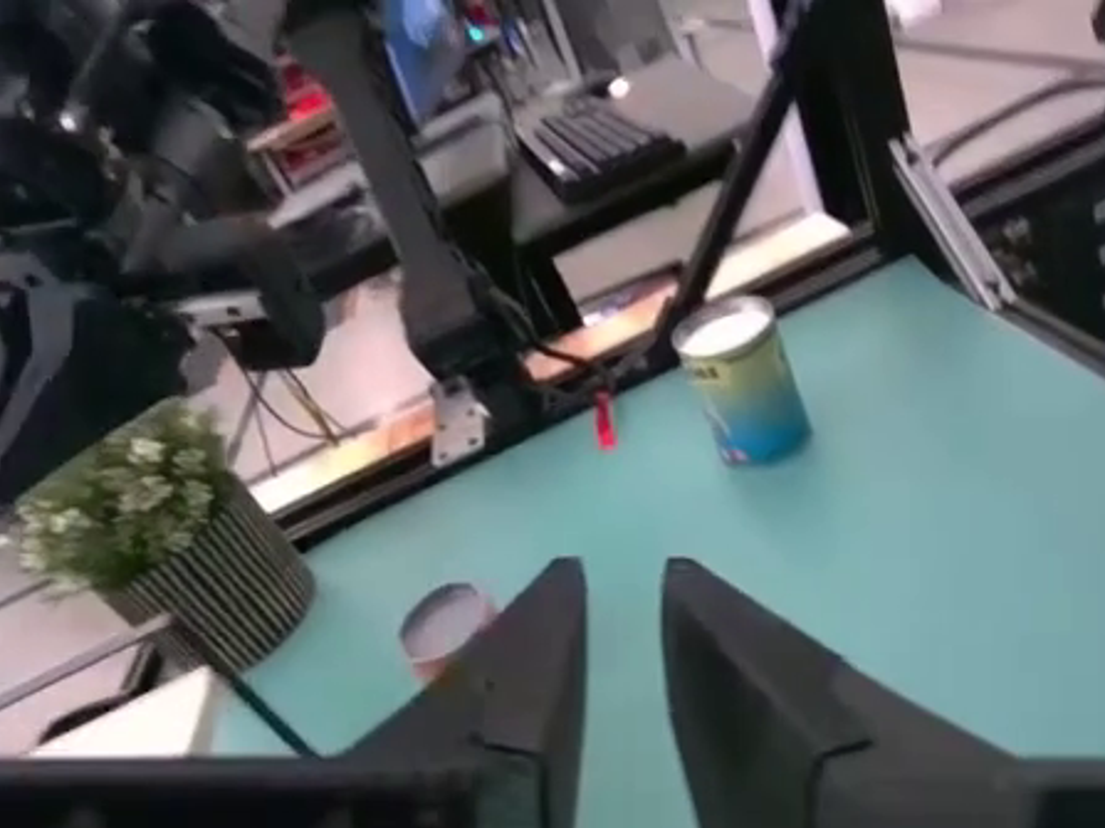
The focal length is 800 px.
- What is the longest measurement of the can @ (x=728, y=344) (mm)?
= 113
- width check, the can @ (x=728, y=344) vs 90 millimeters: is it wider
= no
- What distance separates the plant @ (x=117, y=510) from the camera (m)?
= 0.547
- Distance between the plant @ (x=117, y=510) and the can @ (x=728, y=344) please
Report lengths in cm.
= 42.6
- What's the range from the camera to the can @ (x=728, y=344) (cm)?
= 51.2
